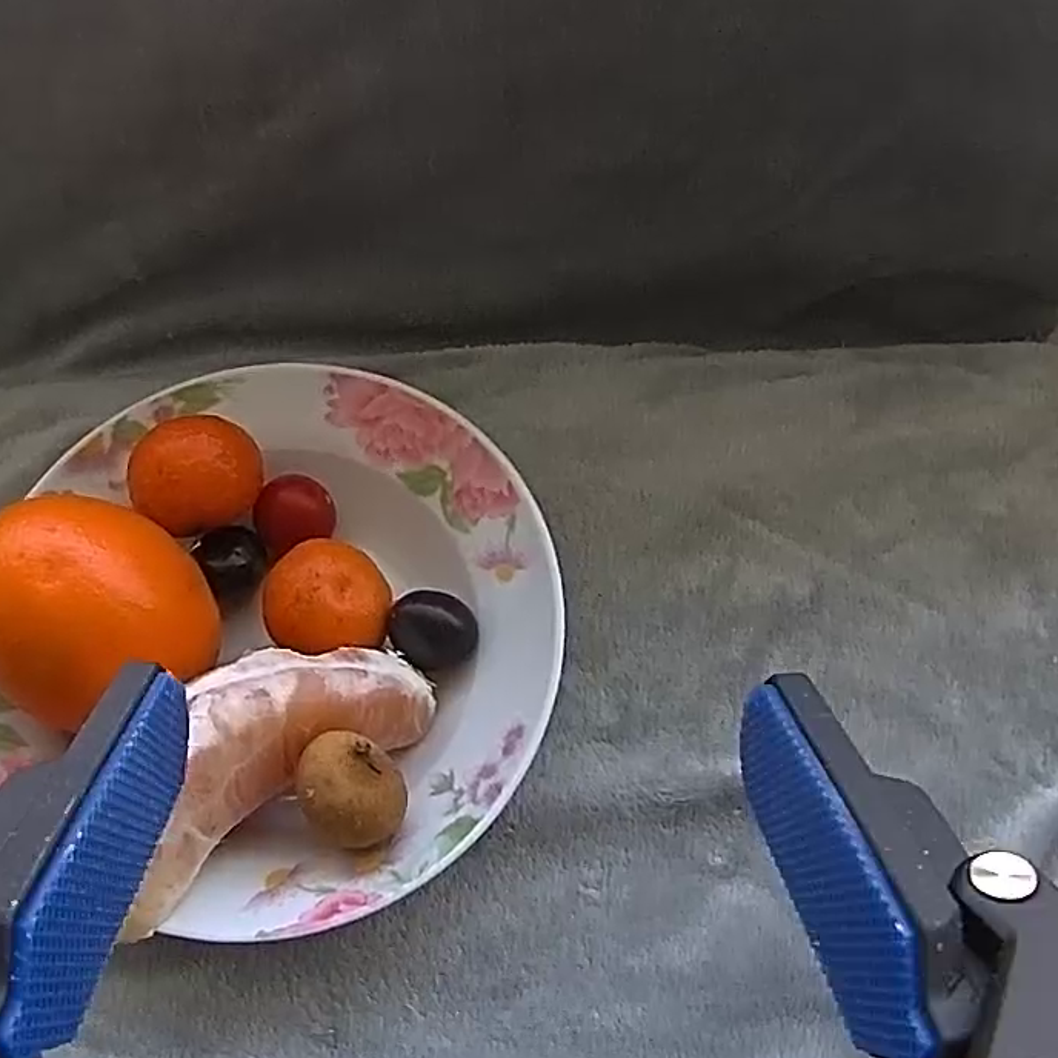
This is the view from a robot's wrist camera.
Q1. Suppose the image is rotated 180 degrees. Which of the red cherry tomato at pixel [292, 511] or the small brown longan at pixel [352, 795] would end up nearer the top edge? Format: JSON
A1. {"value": "the small brown longan"}

Q2. With the least rotation, the arm should get the red cherry tomato at pixel [292, 511] off the edge of the image. Should the camera yaw right or left? Format: JSON
A2. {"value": "right"}

Q3. If the photo were a map with north at the top, would the small brown longan at pixel [352, 795] be south of the red cherry tomato at pixel [292, 511]? Format: JSON
A3. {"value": "yes"}

